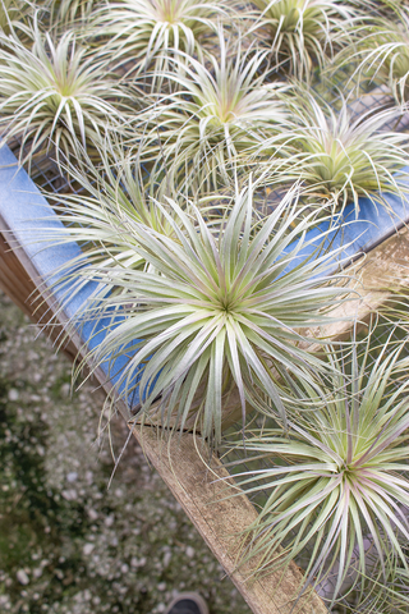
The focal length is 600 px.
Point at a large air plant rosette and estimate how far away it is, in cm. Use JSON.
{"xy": [210, 311], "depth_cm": 45.7}
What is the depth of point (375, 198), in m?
0.590
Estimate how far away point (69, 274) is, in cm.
53.7
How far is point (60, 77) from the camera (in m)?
0.605
